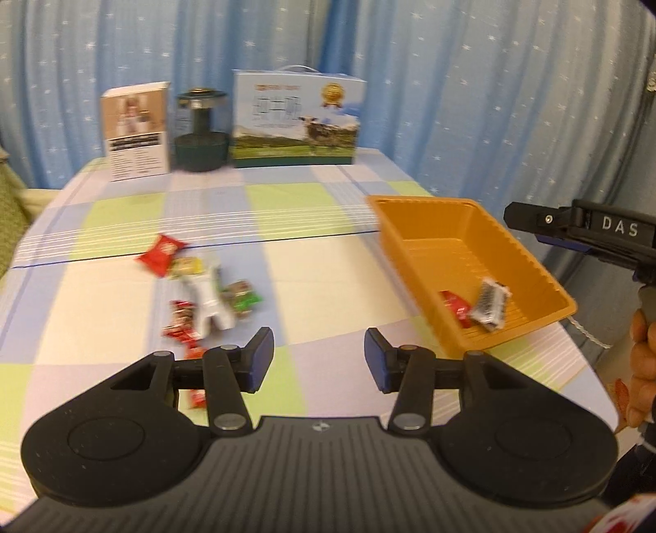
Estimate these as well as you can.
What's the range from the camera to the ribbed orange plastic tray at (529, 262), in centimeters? 36.3 cm
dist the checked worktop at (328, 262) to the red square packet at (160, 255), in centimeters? 21.8 cm
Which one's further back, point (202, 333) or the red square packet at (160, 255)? the red square packet at (160, 255)
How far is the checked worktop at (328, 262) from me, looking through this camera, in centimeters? 40.8 cm
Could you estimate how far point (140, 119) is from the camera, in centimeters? 47.4 cm
